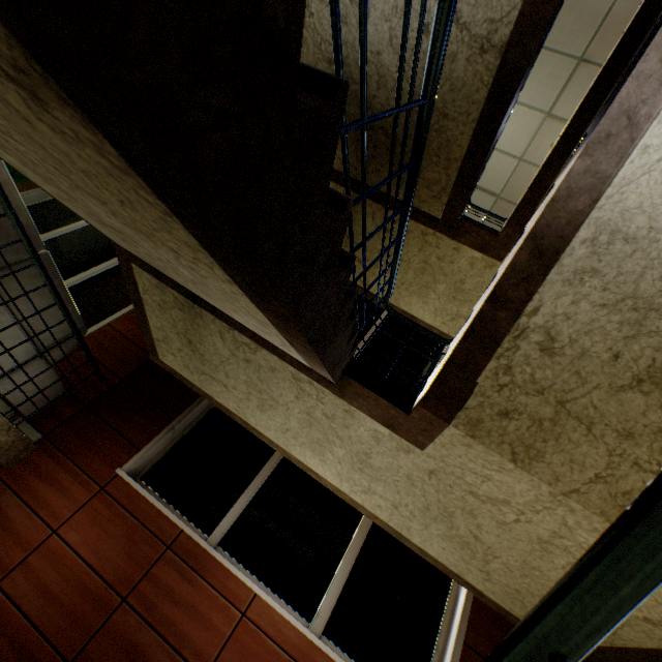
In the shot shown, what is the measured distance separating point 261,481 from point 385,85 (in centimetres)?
481

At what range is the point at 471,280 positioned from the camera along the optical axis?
531cm

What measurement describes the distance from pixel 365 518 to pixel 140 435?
117 inches

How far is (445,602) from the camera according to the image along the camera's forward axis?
374 cm

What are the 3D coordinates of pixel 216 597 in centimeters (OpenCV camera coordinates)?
(-112, 261, 325)

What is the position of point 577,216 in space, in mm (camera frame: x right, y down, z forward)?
(1437, -666, 1928)

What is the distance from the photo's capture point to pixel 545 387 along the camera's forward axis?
6.85 ft

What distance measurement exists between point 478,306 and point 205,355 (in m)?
2.89

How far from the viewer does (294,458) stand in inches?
163

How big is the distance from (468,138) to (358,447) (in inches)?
136

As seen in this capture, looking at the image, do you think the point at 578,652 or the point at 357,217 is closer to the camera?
the point at 578,652

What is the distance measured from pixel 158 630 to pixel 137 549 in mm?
733

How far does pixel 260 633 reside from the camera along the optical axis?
10.3ft

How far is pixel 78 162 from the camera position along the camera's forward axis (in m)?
0.84

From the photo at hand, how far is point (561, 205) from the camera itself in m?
1.95

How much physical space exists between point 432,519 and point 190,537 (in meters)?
2.52

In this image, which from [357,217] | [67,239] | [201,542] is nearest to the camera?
[201,542]

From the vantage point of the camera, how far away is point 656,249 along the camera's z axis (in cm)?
183

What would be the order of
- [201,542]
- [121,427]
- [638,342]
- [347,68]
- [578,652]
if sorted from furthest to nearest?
[121,427]
[347,68]
[201,542]
[638,342]
[578,652]

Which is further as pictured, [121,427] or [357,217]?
[357,217]

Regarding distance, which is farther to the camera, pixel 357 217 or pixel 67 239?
pixel 67 239

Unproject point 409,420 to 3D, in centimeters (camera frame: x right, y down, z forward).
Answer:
(59, 68, 251)

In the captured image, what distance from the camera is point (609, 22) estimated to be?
641 cm
